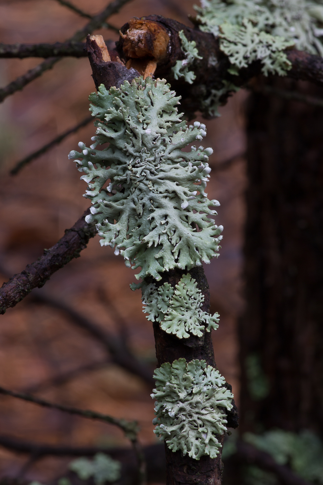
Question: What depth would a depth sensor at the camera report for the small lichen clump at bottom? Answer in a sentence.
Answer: It's about 20.0 centimetres away.

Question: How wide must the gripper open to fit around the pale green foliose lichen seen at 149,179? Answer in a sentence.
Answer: It's about 4.2 centimetres across.

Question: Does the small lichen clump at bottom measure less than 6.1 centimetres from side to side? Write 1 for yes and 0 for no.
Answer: 1

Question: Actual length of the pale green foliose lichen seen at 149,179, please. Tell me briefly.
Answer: Maybe 6.4 centimetres.

